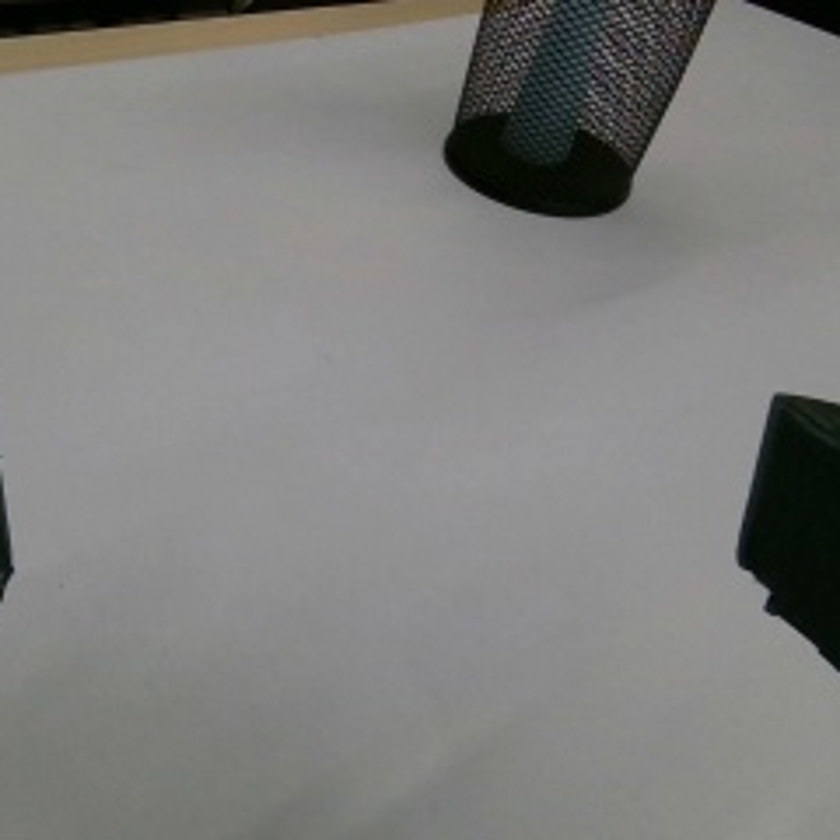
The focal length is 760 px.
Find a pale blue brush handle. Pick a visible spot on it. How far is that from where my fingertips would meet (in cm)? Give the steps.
Where the fingertips would meet: pixel (388, 470), depth ≈ 11.4 cm
Pale blue brush handle: pixel (540, 131), depth ≈ 29.2 cm
Ahead = object depth − fingertip depth = 29.2 − 11.4 = 17.8 cm
Right of the fingertips ≈ 7.4 cm
Down from the fingertips ≈ -11.9 cm
Straight-line distance = √(ahead² + right² + down²) = √(17.8² + 7.4² + (-11.9)²) = 22.7 cm
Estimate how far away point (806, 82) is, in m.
0.475
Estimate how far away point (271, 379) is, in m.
0.223
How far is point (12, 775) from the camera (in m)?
0.139
